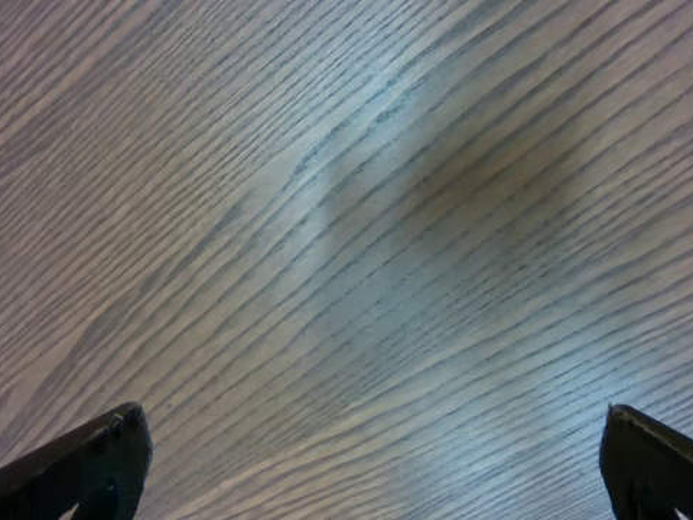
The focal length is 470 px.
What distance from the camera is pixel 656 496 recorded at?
0.076 m

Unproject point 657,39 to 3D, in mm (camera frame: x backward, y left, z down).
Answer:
(-180, -125, -89)

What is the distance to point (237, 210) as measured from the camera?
23.2 cm

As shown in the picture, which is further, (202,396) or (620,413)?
(202,396)

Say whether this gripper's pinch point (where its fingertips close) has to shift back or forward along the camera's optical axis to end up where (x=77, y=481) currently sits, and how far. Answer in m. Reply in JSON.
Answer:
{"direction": "back", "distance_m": 0.020}

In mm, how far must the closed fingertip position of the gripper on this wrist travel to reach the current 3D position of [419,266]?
136

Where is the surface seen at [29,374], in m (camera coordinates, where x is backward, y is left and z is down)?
(-0.283, 0.185, 0.067)

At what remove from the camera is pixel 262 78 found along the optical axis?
0.696 ft

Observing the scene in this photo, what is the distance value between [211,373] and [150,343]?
0.122 feet

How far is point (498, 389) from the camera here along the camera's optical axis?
9.21 inches

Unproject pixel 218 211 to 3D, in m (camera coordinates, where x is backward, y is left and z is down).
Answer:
(-0.234, 0.062, -0.024)

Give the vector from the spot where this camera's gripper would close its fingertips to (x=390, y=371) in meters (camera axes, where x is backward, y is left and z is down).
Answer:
(-0.147, -0.018, 0.023)

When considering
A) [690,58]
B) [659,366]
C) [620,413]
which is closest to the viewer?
[620,413]

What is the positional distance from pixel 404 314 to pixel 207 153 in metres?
0.123

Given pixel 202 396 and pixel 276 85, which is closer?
pixel 276 85

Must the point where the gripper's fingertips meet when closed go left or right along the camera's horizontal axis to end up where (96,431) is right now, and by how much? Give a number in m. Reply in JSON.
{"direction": "left", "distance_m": 0.047}

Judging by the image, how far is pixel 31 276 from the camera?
0.263 meters

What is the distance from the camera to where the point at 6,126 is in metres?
0.241

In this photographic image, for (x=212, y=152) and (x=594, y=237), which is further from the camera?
(x=212, y=152)

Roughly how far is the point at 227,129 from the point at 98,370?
15.9 cm

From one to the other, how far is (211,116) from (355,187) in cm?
7.5

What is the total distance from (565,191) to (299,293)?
0.134m

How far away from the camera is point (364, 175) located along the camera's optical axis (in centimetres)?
21.6

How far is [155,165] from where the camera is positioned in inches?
9.16

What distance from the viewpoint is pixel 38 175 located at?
0.805 feet

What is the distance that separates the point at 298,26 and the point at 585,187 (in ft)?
0.472

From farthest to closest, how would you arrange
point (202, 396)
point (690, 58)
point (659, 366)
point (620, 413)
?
point (202, 396) → point (659, 366) → point (690, 58) → point (620, 413)
